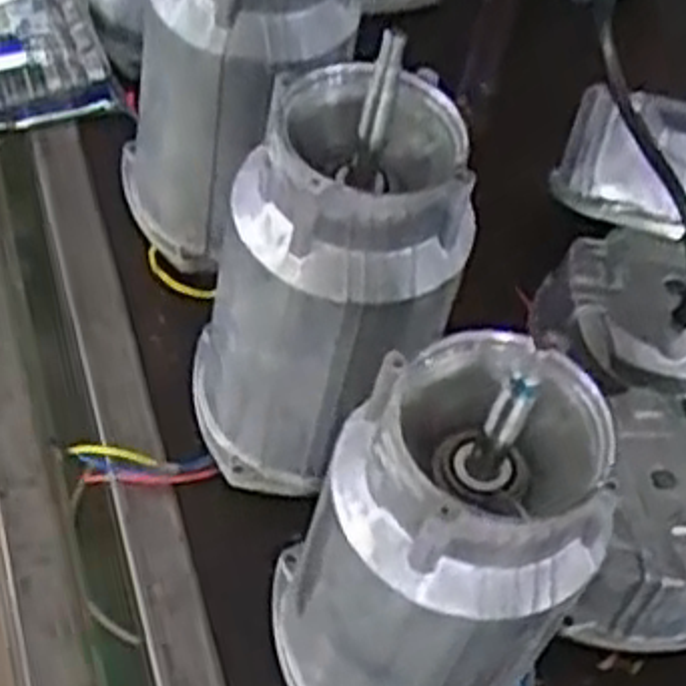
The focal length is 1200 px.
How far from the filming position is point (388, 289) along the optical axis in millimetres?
573

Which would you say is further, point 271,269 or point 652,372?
point 652,372

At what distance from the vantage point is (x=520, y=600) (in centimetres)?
47.8

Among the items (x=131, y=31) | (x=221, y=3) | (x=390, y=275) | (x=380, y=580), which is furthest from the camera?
(x=131, y=31)

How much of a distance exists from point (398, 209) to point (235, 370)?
14.9cm

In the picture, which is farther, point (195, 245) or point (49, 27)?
point (49, 27)

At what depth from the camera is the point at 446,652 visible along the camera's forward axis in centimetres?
50.1

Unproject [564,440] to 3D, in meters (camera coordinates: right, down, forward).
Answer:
(0.091, 0.041, 0.505)

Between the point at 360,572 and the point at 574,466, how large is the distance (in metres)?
0.100

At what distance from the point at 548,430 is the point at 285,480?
21.1 cm

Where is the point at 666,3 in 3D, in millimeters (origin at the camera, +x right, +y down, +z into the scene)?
(207, -216, 824)

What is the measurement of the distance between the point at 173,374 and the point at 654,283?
293 millimetres

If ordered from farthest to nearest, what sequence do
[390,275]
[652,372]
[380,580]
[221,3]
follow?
[652,372]
[221,3]
[390,275]
[380,580]

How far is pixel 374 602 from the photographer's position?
0.493 meters

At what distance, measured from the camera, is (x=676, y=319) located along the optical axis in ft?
2.267

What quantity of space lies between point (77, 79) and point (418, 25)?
0.272m

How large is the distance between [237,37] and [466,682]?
353 mm

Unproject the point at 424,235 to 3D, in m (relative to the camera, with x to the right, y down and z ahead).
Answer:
(0.036, -0.048, 0.566)

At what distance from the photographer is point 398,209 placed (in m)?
0.550

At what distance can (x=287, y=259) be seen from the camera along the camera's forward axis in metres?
0.562

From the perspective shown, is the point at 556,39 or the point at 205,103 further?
the point at 556,39

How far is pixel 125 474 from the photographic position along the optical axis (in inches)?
26.64

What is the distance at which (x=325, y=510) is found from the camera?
1.727ft
